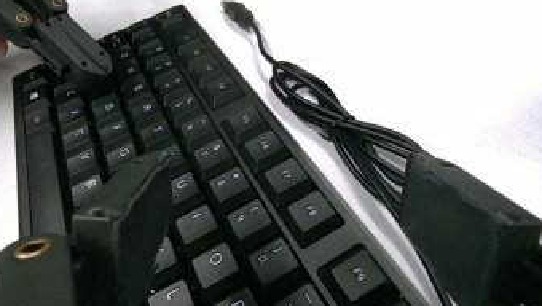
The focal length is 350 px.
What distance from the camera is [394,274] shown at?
11.8 centimetres

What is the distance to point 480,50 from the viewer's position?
0.702 feet

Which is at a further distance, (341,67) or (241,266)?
(341,67)

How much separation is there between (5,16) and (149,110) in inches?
3.24

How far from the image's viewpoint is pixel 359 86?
0.671 feet

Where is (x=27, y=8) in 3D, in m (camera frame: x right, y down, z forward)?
(-0.137, -0.081, 0.185)

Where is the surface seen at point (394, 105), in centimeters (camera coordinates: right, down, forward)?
(6.7, -2.6, 19.2)

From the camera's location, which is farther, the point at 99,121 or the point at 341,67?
the point at 341,67

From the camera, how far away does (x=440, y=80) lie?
201 mm

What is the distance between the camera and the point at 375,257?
123 millimetres

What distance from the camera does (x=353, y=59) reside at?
0.220 m

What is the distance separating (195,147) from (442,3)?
0.669 ft

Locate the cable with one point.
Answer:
(345,136)

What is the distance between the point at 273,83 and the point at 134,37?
10.3 centimetres

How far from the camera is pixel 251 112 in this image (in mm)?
169

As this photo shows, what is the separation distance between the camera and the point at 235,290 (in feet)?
0.393

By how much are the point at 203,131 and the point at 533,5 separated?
23.4 centimetres
